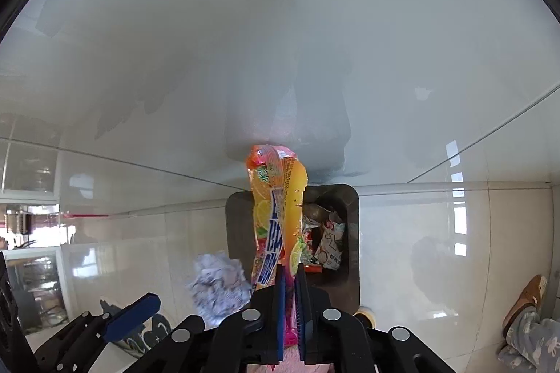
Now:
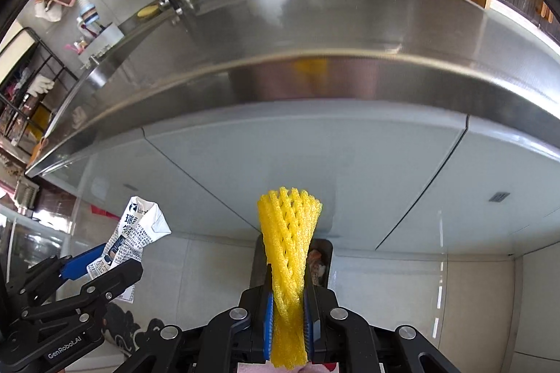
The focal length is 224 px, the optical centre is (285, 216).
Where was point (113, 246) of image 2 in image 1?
moved
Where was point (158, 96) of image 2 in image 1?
out of view
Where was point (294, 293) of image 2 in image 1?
moved
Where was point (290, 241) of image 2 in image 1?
moved
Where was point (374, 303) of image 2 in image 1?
[410, 252]
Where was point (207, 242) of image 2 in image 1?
[184, 211]
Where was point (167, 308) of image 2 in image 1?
[163, 299]
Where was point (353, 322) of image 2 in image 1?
on the gripper
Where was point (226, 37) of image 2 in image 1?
out of view
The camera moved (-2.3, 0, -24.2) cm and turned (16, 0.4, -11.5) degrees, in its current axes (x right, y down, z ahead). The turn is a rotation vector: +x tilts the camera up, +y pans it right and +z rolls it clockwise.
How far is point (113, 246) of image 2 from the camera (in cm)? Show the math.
Match in image 1: it moved, so can't triangulate
Depth by eye: about 15.2 cm
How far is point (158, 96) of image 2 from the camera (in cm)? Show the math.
Match in image 1: out of view, so can't triangulate
Depth by eye: about 14.2 cm
